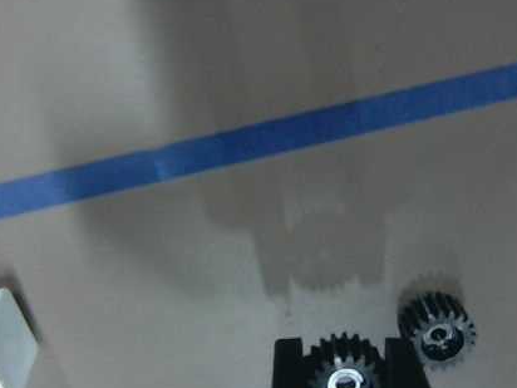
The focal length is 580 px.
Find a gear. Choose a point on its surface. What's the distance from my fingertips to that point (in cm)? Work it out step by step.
Where the fingertips would meet: pixel (343, 374), depth ≈ 16.0 cm
Gear: pixel (433, 320), depth ≈ 17.2 cm
Ahead = object depth − fingertip depth = 17.2 − 16.0 = 1.2 cm
Right of the fingertips ≈ 2.8 cm
Down from the fingertips ≈ -1.2 cm
Straight-line distance = √(ahead² + right² + down²) = √(1.2² + 2.8² + (-1.2)²) = 3.3 cm
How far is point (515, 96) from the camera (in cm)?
16.2
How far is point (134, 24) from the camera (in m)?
0.15
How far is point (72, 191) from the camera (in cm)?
15.9
